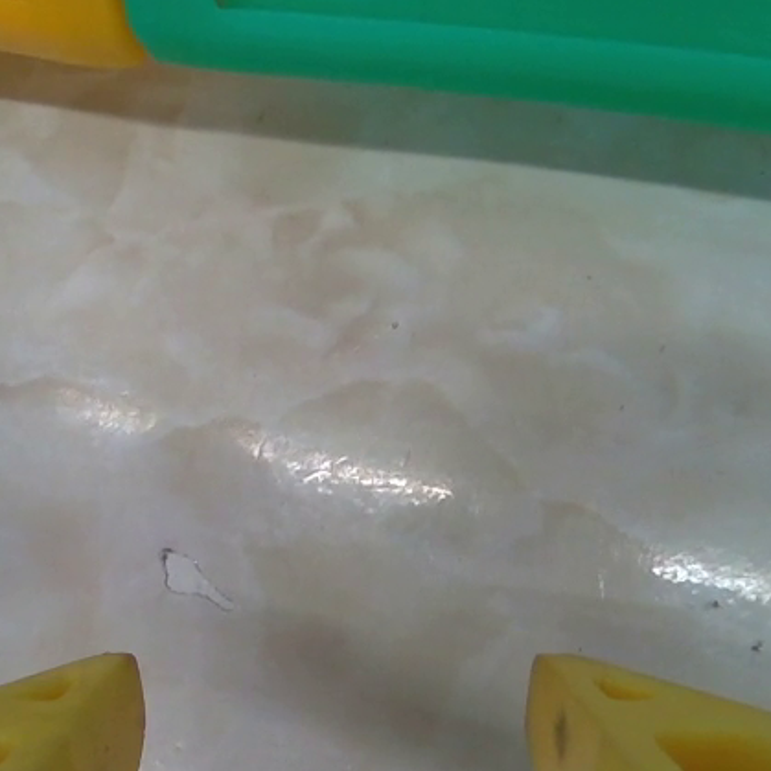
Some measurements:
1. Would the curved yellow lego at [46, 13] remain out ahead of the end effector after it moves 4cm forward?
Yes
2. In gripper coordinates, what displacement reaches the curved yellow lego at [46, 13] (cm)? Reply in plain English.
The hand-frame displacement from the fingertips to the curved yellow lego at [46, 13] is 4cm left, 8cm up and 6cm forward.
